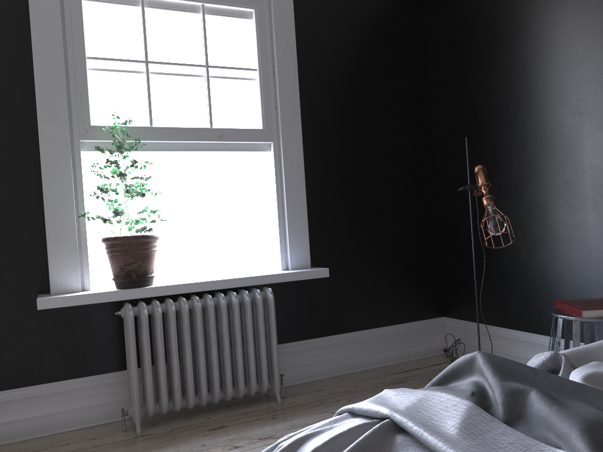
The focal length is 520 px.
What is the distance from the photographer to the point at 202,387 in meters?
3.46

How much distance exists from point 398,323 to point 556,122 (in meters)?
2.05

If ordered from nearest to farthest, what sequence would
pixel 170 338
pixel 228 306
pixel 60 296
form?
pixel 60 296, pixel 170 338, pixel 228 306

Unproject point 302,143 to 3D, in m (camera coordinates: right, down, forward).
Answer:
(0.01, -0.73, 4.07)

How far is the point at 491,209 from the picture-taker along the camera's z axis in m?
3.17

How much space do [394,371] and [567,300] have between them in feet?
5.51

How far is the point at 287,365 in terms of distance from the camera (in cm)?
411

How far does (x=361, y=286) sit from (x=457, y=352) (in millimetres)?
1070

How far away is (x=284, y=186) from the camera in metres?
4.01

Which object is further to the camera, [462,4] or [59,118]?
[462,4]

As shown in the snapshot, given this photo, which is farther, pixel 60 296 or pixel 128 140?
pixel 128 140

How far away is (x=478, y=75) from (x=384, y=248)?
1608 mm

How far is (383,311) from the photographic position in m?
4.53

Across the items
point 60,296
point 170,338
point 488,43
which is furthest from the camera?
point 488,43

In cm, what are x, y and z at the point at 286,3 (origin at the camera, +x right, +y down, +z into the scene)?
(-12, -179, 403)

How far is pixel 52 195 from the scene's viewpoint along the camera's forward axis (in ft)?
10.9

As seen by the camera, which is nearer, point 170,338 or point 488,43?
point 170,338

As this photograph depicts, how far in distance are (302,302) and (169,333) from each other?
3.90 ft

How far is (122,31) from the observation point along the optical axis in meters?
3.56

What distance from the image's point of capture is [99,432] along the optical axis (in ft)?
11.0

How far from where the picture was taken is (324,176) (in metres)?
4.30

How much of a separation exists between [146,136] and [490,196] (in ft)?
7.55

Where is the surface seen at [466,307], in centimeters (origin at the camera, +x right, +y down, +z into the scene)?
(143, 62, 454)
